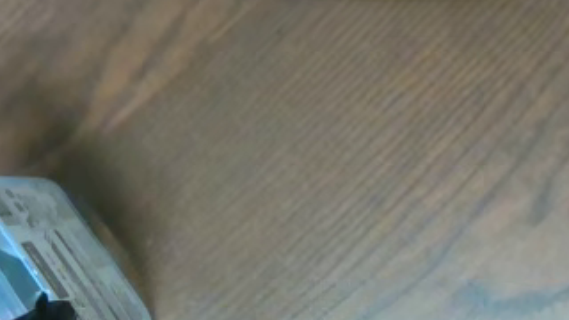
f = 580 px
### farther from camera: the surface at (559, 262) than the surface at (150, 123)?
No

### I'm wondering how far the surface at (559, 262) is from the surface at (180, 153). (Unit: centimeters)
20.0cm

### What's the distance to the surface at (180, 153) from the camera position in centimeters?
31.4cm

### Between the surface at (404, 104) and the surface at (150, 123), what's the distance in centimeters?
13.5cm

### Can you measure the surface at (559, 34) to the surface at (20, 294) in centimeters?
26.3cm

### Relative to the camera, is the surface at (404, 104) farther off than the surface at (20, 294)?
Yes

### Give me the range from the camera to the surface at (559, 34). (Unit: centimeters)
26.5cm

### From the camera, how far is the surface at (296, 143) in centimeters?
29.9cm

